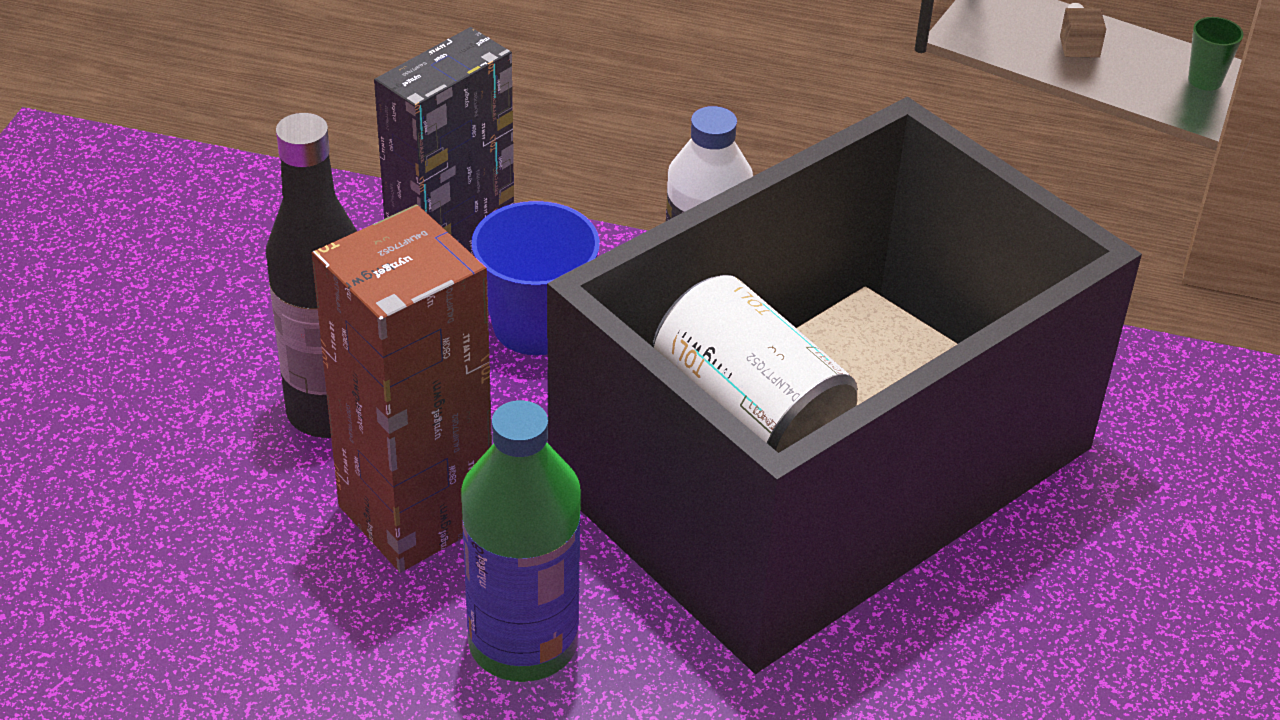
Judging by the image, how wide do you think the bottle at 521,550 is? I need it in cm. about 6.5 cm
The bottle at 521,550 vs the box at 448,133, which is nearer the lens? the bottle
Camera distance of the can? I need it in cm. about 119.9 cm
